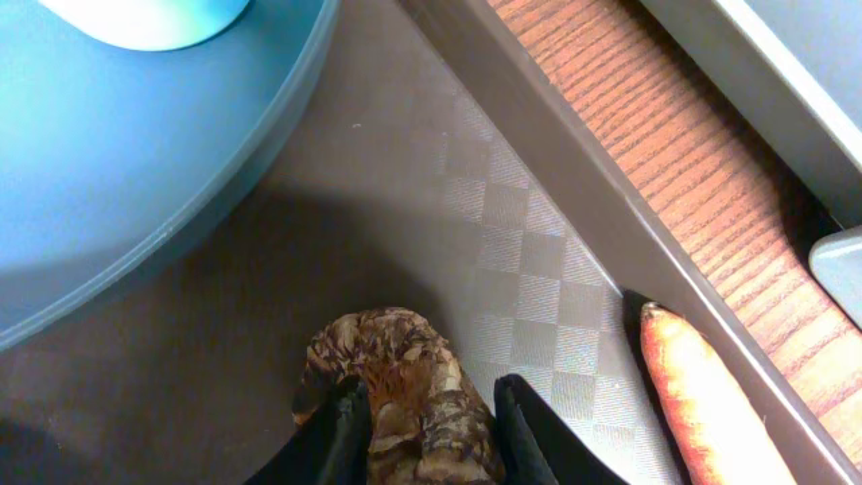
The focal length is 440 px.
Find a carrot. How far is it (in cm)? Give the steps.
Location: (701, 406)
Edge pixels: (667, 424), (739, 384)
Size in the image = √((739 − 667)² + (424 − 384)²) = 82 px
Real size ≈ 2.0 cm
Depth = focal length × real size / size in the image = 440 × 2.0 / 82 = 10.7 cm
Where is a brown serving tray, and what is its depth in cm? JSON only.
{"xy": [539, 271], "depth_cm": 12.5}
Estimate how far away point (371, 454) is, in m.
0.09
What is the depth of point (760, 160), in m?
0.14
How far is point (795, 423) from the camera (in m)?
0.11
